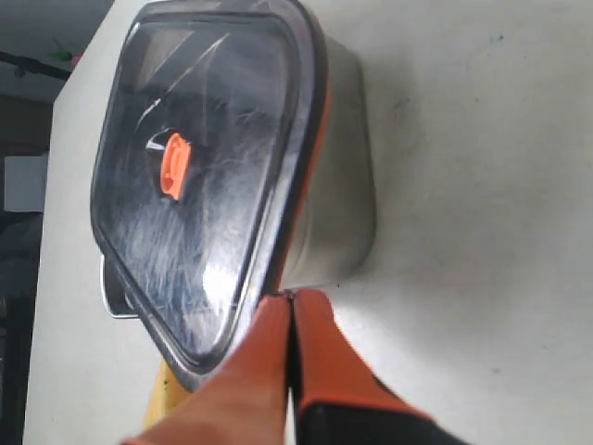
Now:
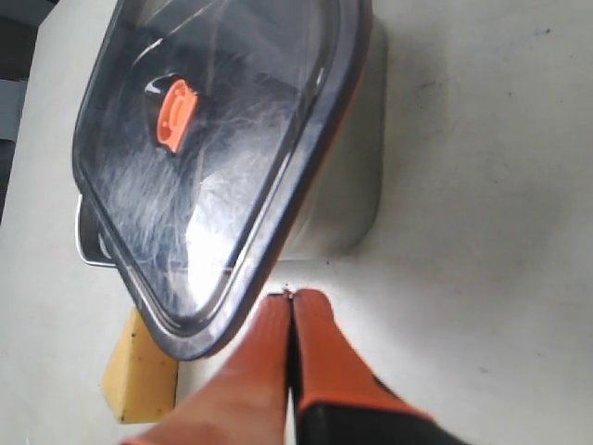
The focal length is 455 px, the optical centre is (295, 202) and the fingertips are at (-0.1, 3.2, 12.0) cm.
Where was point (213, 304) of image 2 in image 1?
[225, 338]
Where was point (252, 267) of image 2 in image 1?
[255, 296]
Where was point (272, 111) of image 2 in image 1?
[255, 149]
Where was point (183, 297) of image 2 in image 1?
[199, 334]
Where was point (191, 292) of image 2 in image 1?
[205, 329]
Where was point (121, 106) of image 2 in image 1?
[129, 165]
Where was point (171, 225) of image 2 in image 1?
[181, 268]
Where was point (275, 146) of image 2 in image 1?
[261, 180]
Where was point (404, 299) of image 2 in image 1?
[412, 311]
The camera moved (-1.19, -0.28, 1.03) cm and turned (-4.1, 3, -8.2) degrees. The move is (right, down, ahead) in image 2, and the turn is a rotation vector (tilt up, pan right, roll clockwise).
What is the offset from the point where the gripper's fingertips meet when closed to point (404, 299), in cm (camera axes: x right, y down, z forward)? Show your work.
Same point in image 1: (412, 311)
Lens distortion: small
Without the rotation = (412, 311) rotated by (4.1, -3, 8.2) degrees = (371, 290)
Disparity in x = 371 - 404 = -33 px
Pixels from centre = 371 - 295 = 76 px
Depth = (focal length × move right - pixels from centre × move ahead) / disparity = (455 × (-1.19) - 76 × 1.03) / (-33) = (-541.45 - 78.28) / (-33) = -619.73 / (-33) = 18.8 cm
Right of the camera = (x - centre x) × depth / focal length = (404 - 295) × 18.8 / 455 = 4.5 cm
Down from the camera = (y - centre y) × depth / focal length = (299 - 202) × 18.8 / 455 = 4.0 cm
From the fingertips = (right, down, depth) - fingertips = (4.5, 4.0, 18.8) - (-0.1, 3.2, 12.0) = (4.6, 0.8, 6.8) cm
Between the fingers? no
